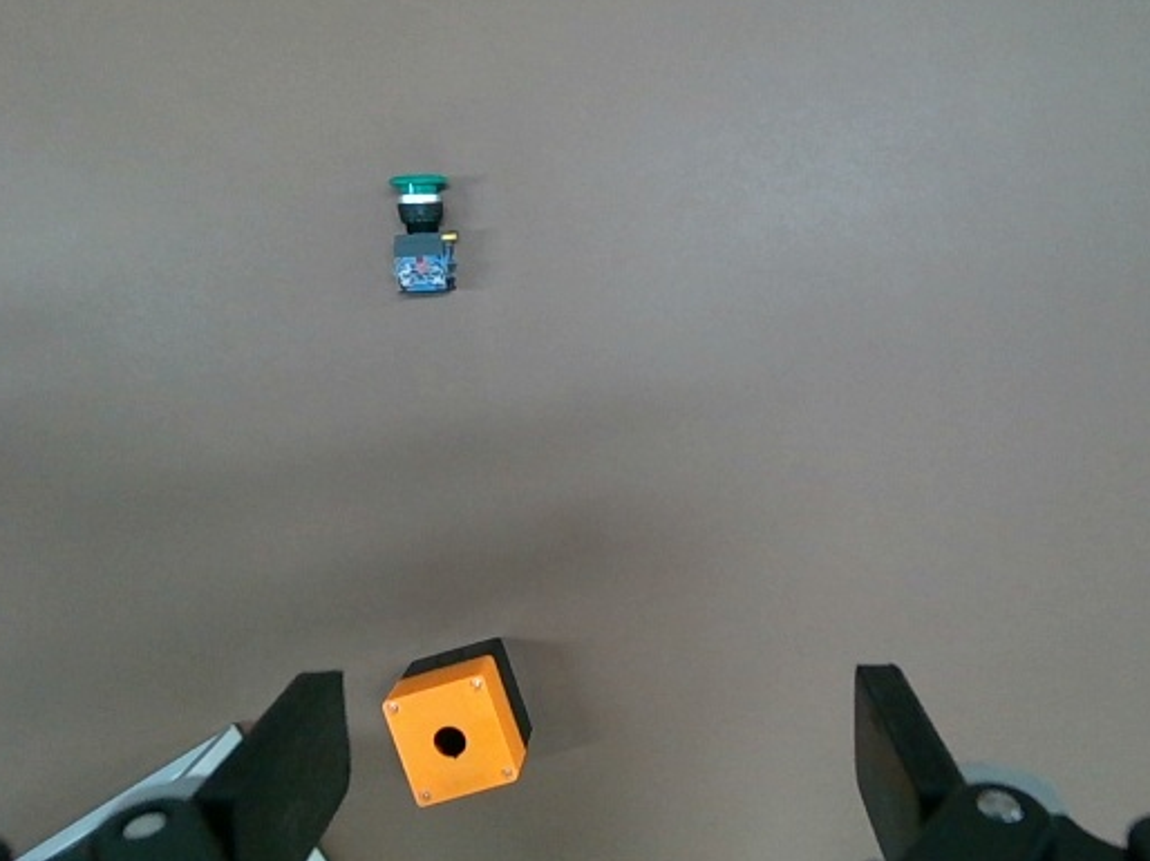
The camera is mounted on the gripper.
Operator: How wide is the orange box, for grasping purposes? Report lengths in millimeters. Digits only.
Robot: 87
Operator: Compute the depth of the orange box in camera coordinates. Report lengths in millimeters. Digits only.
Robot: 572
